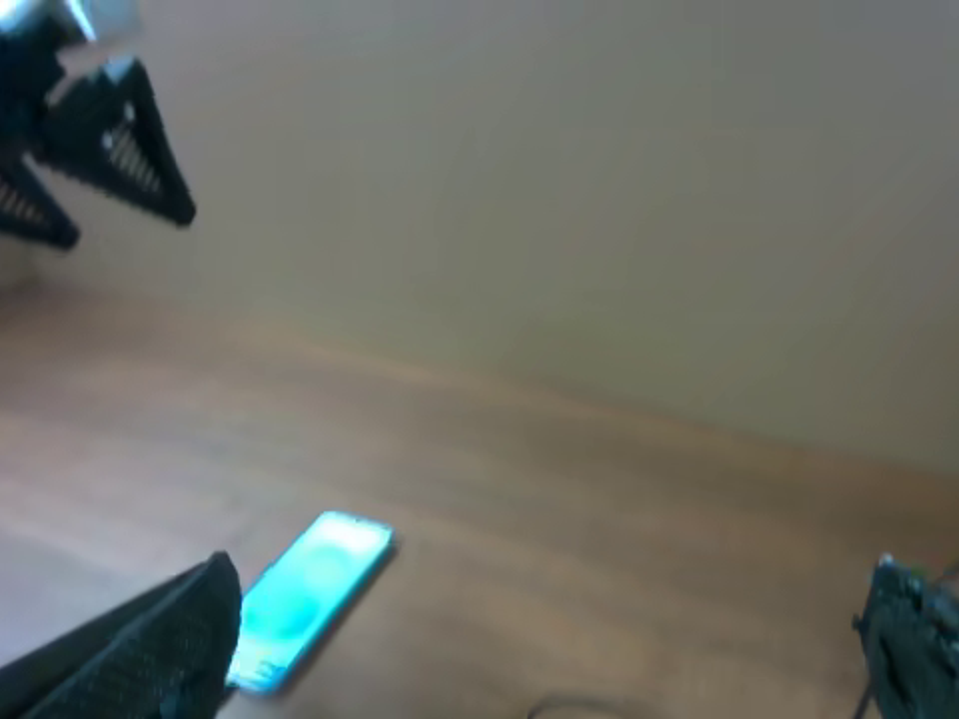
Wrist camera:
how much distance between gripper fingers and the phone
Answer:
43.2 centimeters
